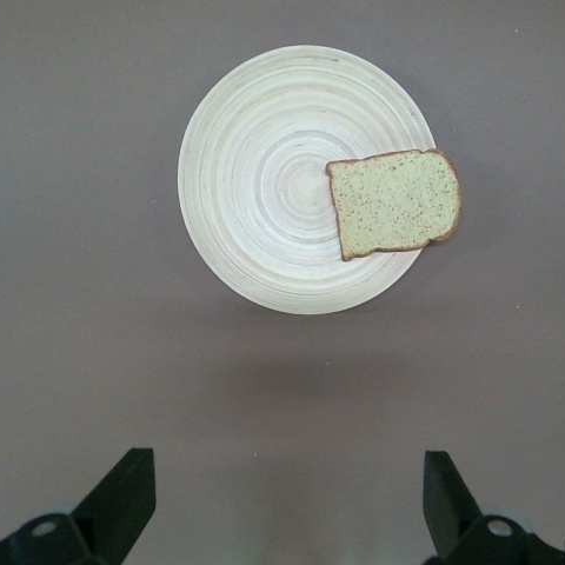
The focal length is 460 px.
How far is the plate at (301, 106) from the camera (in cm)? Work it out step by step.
Actual size ≈ 29.9 cm
Edges: (285, 310), (320, 46)
Size in the image = √((320 − 285)² + (310 − 46)²) = 266 px
Distance from the camera = focal length × actual size ÷ size in the image = 460 × 29.9 ÷ 266 = 51.7 cm
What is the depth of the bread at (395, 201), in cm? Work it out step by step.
Actual size ≈ 13.8 cm
Edges: (335, 211), (458, 191)
Size in the image = √((458 − 335)² + (211 − 191)²) = 125 px
Distance from the camera = focal length × actual size ÷ size in the image = 460 × 13.8 ÷ 125 = 50.8 cm
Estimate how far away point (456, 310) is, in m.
0.581
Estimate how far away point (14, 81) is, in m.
0.529
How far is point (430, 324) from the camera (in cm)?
58.5
